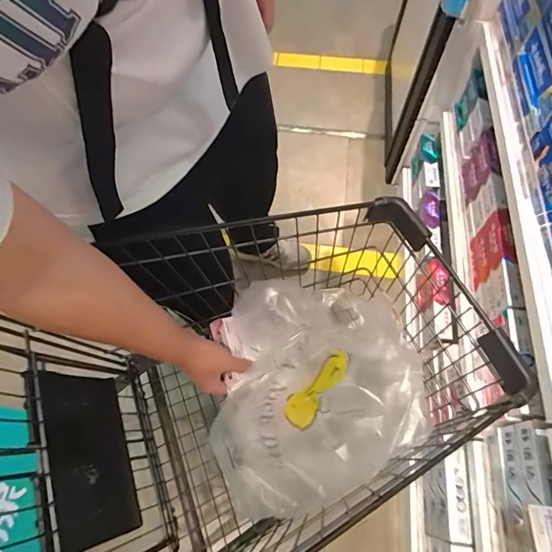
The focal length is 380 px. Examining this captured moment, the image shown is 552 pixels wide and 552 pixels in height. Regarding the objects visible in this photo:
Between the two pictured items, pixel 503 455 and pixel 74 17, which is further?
pixel 503 455

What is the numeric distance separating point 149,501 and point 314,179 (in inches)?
45.57

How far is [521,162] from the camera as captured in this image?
27.30 inches

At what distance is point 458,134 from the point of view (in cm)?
102.3

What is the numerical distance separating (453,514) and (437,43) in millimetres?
1107

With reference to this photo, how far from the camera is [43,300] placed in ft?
1.16

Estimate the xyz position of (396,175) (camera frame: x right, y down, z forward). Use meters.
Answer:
(0.431, -0.362, 1.375)

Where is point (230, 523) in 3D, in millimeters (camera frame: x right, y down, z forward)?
(-74, 407, 631)

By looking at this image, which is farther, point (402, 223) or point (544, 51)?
point (544, 51)

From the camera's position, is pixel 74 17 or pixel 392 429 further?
pixel 392 429

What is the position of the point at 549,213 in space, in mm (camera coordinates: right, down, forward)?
(436, -100, 611)

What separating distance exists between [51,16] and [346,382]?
503mm

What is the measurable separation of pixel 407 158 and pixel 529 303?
0.82m

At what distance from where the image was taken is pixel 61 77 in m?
0.33

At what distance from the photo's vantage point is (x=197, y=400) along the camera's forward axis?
72.0cm

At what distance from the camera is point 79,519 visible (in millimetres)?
453

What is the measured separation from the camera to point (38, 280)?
346 millimetres

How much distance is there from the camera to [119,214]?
473mm

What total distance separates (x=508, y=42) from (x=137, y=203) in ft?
2.75

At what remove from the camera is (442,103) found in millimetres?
1118

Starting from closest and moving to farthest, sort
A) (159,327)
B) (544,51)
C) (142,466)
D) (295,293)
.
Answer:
(159,327), (295,293), (142,466), (544,51)

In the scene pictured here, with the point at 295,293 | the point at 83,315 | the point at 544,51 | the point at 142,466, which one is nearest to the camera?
the point at 83,315

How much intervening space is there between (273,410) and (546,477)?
0.40 m
